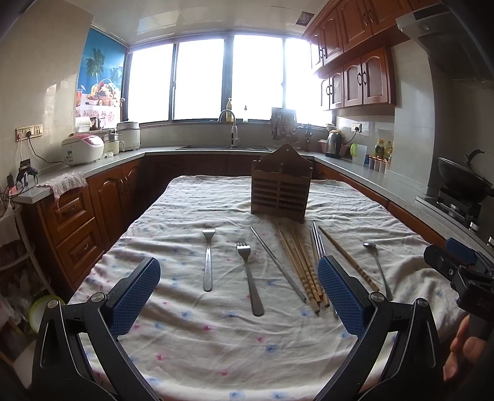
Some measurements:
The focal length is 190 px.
Input: Teleop here, how wide is the wooden utensil holder so I can set the jaws?
Output: 14.5 cm
Input: What is the Euclidean distance between the white flowered cloth at (x=198, y=344) and the rice cooker at (x=79, y=148)?
Output: 139.0 cm
Input: Find which of the white flowered cloth at (x=198, y=344) and the wooden utensil holder lies farther from the camera.
Output: The wooden utensil holder
